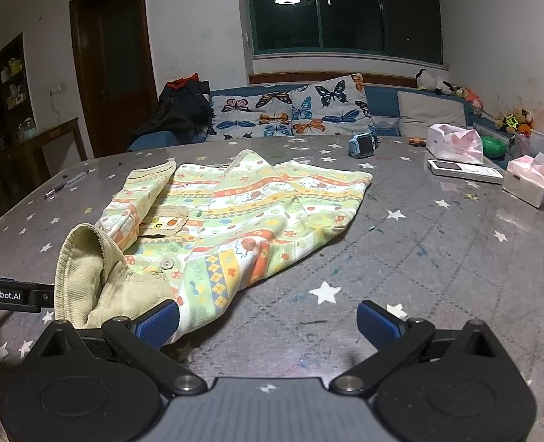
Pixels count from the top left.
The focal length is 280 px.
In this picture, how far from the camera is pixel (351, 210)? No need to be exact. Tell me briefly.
Maybe 0.3 m.

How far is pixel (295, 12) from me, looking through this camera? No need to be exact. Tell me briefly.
I'd say 2.2 m.

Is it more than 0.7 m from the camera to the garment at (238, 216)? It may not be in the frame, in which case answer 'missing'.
No.

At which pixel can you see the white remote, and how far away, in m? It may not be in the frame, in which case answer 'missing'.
(464, 172), 0.4 m

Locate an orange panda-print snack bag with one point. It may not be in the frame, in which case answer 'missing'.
missing

